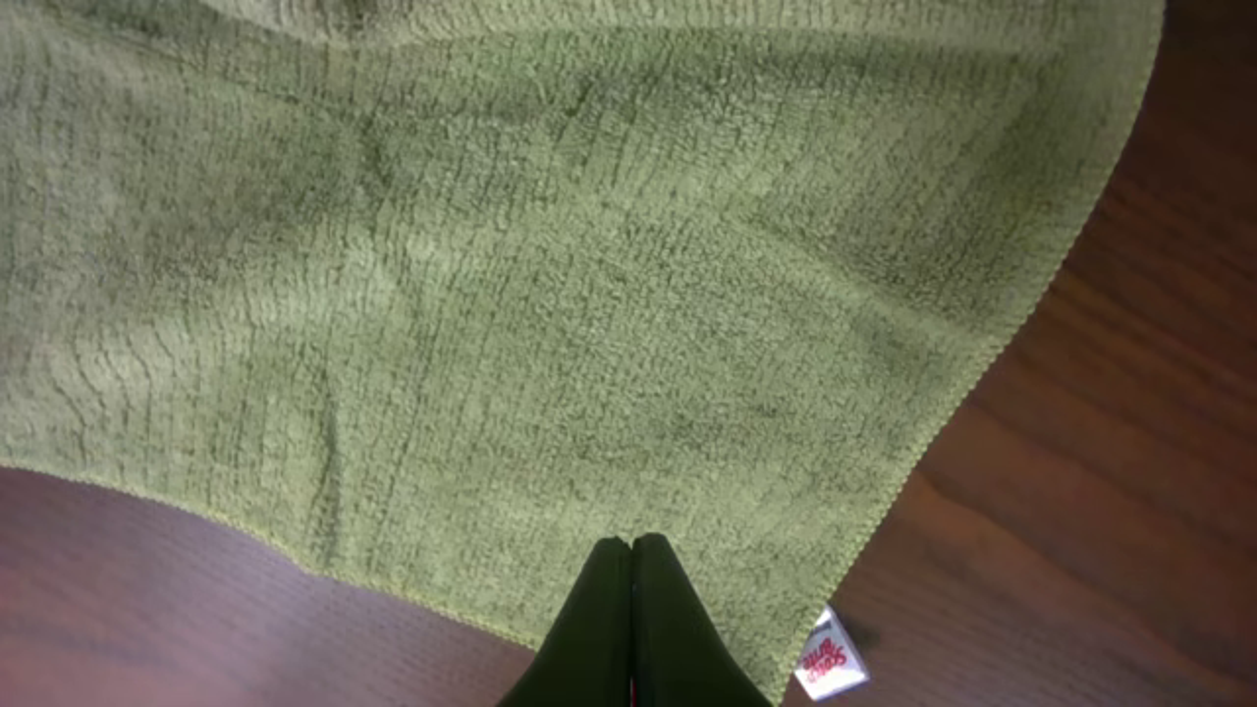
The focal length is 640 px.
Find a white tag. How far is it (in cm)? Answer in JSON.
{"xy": [831, 670], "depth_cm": 20.4}
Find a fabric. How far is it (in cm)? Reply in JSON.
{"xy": [499, 281], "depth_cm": 17.7}
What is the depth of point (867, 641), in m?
0.202
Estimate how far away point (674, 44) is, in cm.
15.5
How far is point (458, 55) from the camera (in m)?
0.160
